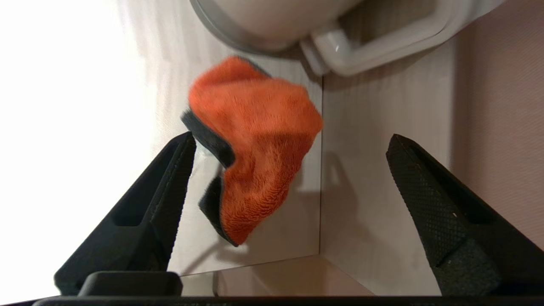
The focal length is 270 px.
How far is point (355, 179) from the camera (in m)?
0.25
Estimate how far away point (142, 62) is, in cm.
24.3
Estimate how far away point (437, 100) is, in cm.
17.2
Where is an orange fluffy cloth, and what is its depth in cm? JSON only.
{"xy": [252, 119], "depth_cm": 21.4}
